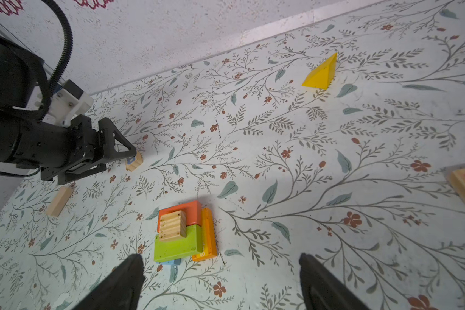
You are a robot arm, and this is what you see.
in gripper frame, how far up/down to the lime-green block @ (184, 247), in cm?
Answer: Go 9.9 cm down.
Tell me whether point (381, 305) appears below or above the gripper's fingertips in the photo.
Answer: Point (381, 305) appears below the gripper's fingertips in the photo.
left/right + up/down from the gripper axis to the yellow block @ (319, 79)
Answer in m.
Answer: It's 0.156 m to the right and 0.064 m up.
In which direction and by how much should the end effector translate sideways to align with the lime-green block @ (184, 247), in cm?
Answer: Estimate: 4.3 cm to the left.
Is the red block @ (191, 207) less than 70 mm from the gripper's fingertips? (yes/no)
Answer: No.
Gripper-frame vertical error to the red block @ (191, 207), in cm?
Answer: The TCP, moving up or down in the tool frame to center on the red block @ (191, 207), needs to go 7.4 cm down.
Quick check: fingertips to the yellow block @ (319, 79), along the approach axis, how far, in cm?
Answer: Roughly 24.6 cm.
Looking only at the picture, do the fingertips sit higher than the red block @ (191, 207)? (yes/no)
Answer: No.
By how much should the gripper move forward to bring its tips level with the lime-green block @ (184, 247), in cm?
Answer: Looks like 9.1 cm.
